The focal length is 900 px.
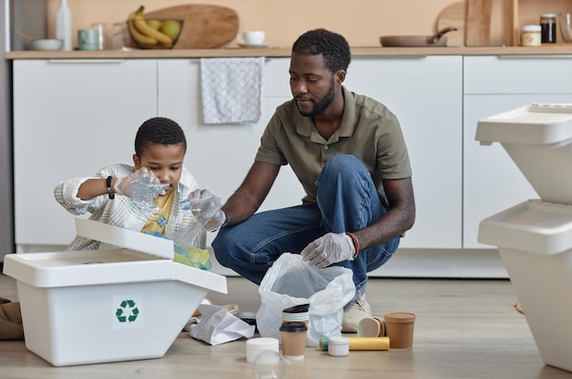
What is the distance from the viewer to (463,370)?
2.17m

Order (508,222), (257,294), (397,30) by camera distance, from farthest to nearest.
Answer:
(397,30)
(257,294)
(508,222)

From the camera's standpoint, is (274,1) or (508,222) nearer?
(508,222)

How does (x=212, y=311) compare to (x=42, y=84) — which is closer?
(x=212, y=311)

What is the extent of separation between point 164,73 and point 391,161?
4.71 ft

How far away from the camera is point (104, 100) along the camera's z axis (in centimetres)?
382

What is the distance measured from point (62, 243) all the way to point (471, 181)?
1.76m

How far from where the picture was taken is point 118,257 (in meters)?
2.44

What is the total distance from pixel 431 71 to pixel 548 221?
1.70 m

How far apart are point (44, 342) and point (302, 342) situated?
25.2 inches

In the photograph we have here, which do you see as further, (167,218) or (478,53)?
(478,53)

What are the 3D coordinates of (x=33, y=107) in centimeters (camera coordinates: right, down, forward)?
(-108, -35, 385)

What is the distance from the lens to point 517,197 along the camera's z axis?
369 cm

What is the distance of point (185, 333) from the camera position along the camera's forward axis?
8.51 ft

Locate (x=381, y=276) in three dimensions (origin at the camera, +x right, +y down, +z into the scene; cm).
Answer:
(41, 37, 382)

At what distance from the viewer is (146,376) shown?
2102mm

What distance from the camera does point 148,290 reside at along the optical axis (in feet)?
7.27

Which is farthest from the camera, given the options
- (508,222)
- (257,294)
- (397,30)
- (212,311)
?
(397,30)

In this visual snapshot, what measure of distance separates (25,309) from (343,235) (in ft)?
2.88

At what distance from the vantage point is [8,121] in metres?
3.88

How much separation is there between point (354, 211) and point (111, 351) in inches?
32.4

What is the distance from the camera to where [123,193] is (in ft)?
7.55

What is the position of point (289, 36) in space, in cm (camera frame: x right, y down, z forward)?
(1, -72, 421)
